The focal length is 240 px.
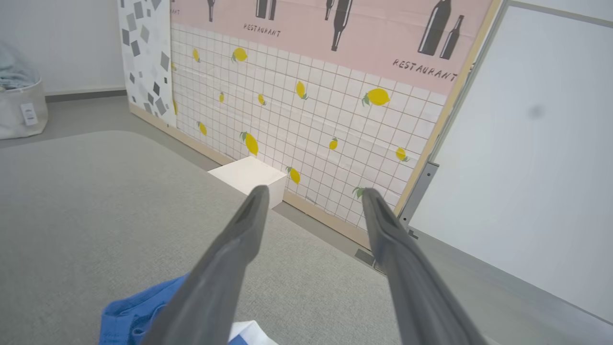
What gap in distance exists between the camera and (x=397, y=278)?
72 mm

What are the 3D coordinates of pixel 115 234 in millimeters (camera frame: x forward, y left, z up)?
(334, 273, -91)

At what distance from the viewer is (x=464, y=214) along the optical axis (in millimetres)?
869

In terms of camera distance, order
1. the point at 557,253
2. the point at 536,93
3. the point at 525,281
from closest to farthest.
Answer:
the point at 536,93 → the point at 557,253 → the point at 525,281

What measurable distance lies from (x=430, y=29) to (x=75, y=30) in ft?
6.986

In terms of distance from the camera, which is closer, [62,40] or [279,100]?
[279,100]

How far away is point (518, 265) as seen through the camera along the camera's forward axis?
821 mm

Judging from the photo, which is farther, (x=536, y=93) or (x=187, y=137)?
(x=187, y=137)

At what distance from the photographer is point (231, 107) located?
1.085 metres

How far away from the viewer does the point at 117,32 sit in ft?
5.505

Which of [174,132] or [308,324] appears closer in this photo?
[308,324]

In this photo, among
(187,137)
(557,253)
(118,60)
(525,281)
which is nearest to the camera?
(557,253)

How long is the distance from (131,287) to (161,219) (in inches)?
4.78

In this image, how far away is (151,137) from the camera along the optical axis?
137.6 centimetres

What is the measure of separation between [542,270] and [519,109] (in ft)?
1.858

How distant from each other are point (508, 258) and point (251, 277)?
96.8 centimetres

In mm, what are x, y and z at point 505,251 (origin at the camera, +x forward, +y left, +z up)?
(832, -719, -290)

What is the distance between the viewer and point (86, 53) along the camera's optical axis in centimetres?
160.2

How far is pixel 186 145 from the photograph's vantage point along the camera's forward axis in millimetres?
1370

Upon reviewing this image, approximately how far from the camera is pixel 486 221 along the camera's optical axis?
83.6 centimetres

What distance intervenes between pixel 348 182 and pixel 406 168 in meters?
0.213

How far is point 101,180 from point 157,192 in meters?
0.107

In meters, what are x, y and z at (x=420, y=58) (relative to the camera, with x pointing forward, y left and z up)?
(0.649, -0.317, 0.311)
